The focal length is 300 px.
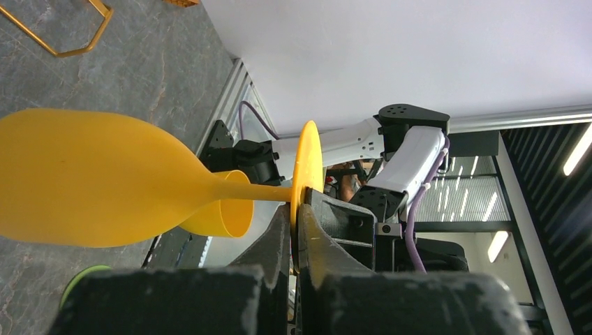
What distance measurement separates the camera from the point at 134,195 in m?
0.15

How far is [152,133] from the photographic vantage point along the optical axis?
0.16 metres

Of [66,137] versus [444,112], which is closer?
[66,137]

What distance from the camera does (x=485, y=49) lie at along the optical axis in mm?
658

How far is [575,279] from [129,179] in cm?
394.1

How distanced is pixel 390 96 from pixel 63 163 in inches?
29.93

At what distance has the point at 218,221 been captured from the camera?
1.109ft

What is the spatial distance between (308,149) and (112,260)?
36.3 centimetres

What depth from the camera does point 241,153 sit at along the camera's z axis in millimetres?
543

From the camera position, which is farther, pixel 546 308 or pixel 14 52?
pixel 546 308

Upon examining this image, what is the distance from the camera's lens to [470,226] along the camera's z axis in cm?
396.9

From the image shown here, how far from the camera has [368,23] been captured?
2.131ft

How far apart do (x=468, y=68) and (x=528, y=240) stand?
366.2 cm

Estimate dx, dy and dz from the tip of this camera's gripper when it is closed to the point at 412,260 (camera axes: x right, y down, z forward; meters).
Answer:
(0.105, 0.066, 0.128)

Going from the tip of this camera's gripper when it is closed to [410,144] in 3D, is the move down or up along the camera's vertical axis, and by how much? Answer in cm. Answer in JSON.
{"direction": "up", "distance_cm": 5.4}

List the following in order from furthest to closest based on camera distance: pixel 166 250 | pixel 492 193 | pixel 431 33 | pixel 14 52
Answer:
pixel 492 193, pixel 431 33, pixel 166 250, pixel 14 52

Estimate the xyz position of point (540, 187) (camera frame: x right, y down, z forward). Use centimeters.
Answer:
(270.7, 21.3, 336.9)

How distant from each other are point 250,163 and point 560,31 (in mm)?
679

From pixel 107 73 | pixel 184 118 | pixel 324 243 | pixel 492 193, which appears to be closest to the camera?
pixel 324 243

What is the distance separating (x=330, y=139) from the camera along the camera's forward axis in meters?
0.54

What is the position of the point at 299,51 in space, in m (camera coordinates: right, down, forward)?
(-0.002, -0.282, 0.724)

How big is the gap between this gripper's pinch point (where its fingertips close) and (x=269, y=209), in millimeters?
741

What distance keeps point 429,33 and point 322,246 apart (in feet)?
2.28

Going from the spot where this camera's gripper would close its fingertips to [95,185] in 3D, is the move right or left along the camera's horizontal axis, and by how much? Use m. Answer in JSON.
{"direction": "left", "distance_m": 0.096}

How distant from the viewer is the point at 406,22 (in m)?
0.64

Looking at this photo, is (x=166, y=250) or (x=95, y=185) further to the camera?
(x=166, y=250)

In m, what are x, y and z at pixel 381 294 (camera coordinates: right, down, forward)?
(0.008, 0.013, 0.032)
